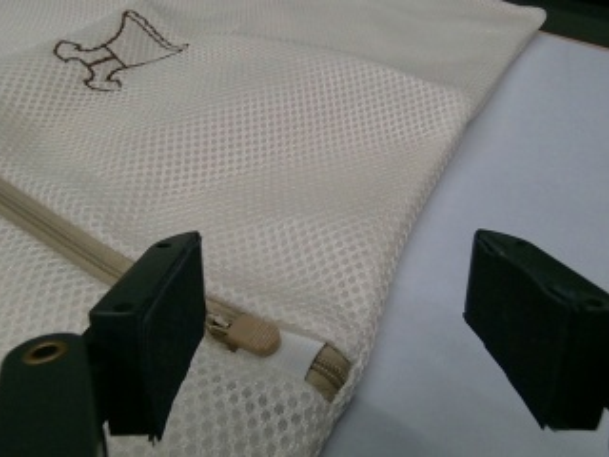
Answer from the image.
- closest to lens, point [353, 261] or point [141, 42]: Point [353, 261].
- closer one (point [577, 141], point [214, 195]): Point [214, 195].
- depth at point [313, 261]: 0.17 metres.
